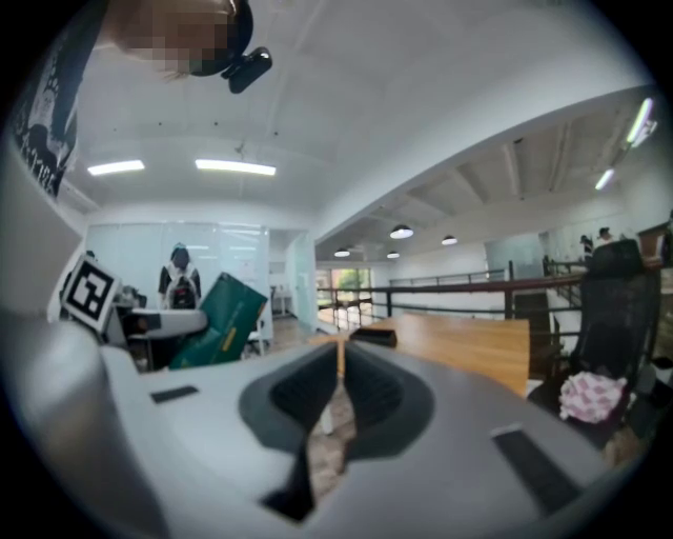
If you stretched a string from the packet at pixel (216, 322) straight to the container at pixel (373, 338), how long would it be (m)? ~0.65 meters
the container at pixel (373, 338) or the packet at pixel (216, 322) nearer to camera the packet
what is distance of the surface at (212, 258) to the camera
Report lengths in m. ~2.67 meters
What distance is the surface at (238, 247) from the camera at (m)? ~2.95 meters
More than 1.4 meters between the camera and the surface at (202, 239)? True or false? true
